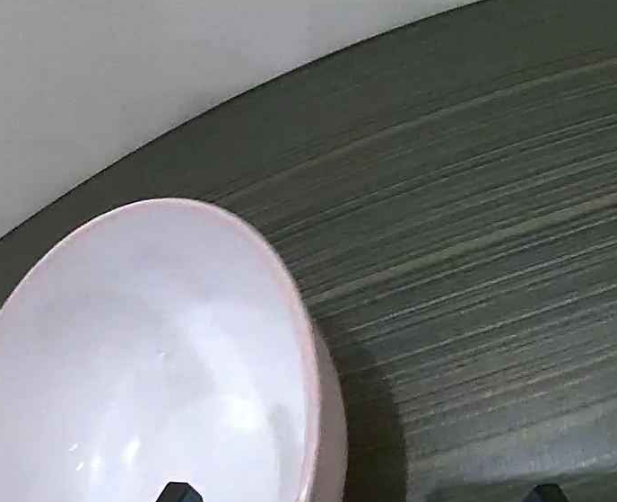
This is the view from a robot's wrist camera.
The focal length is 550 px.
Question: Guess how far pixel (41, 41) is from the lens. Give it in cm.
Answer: approx. 27.0 cm

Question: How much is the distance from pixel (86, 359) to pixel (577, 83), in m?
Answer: approx. 0.246 m

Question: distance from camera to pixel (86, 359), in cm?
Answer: approx. 19.9 cm

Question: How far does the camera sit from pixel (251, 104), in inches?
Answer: approx. 12.5 in

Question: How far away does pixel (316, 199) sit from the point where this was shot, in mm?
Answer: approx. 258 mm

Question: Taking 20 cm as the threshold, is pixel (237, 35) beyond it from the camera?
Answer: yes

